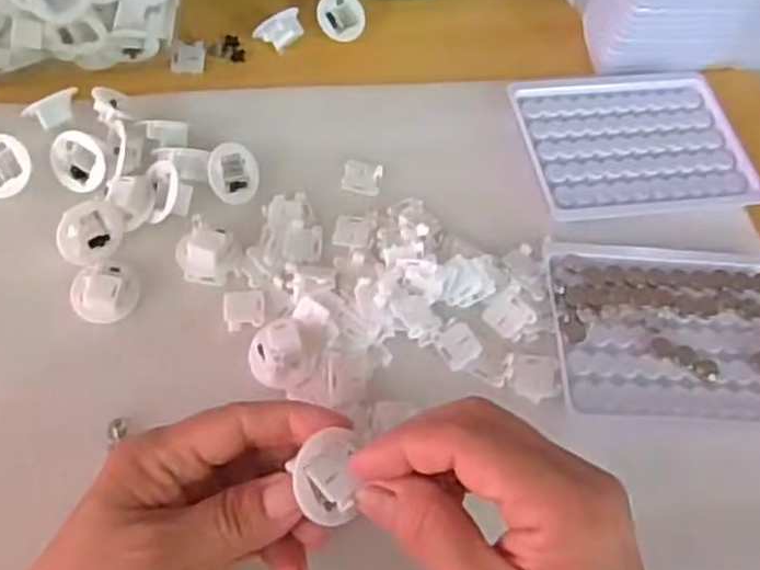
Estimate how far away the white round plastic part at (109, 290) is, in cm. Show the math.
Opposite edges: (69, 294), (140, 294)
Real size: about 3.5 cm
Size in pixels = 140 - 69 = 71 px
Focal length: about 760 px
Distance from the camera = focal length * real size / size in pixels = 760 * 3.5 / 71 = 37.5 cm
